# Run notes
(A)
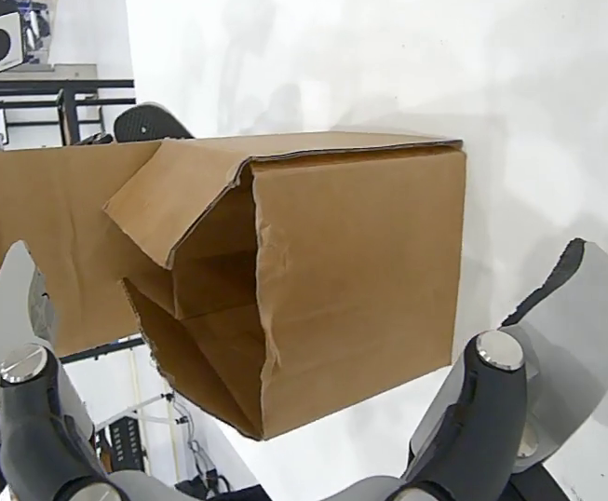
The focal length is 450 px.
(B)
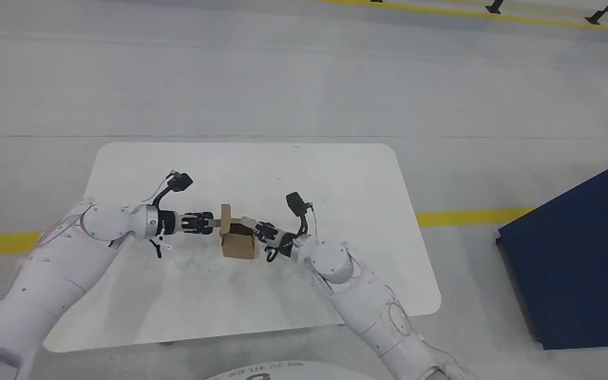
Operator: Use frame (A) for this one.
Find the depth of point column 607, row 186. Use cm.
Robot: It's about 11.8 centimeters away.
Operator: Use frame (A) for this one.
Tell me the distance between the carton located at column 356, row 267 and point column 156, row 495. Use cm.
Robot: ~8.4 centimeters
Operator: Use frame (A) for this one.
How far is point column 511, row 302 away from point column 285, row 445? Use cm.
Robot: My estimate is 24.0 centimeters.
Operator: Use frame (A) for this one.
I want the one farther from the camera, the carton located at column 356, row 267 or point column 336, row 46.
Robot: The farther one is point column 336, row 46.
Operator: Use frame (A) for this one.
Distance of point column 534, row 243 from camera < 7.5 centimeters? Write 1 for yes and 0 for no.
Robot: 0
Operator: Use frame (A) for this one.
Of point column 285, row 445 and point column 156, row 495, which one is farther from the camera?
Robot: It's point column 285, row 445.
